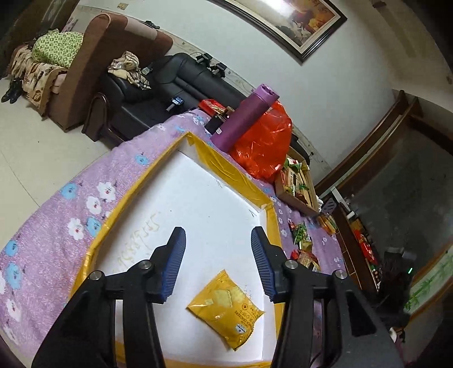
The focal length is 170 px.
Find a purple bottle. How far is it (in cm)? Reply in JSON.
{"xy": [243, 119], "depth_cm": 41.9}
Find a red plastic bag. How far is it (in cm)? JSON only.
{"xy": [263, 144], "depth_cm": 47.2}
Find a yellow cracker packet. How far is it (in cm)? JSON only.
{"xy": [226, 306], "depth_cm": 14.0}
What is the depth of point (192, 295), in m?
0.153
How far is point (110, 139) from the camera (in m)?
1.049
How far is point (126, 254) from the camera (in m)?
0.138
